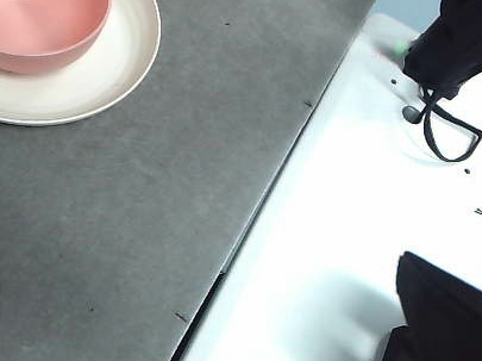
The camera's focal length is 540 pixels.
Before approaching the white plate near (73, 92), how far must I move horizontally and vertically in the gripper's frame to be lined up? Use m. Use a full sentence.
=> To line the gripper up with the white plate near (73, 92) in its own frame, it should move 0.099m to the left and 0.041m down.
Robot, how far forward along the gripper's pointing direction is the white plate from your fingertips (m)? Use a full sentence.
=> The fingertips would come level with the white plate after a forward move of 0.301m.
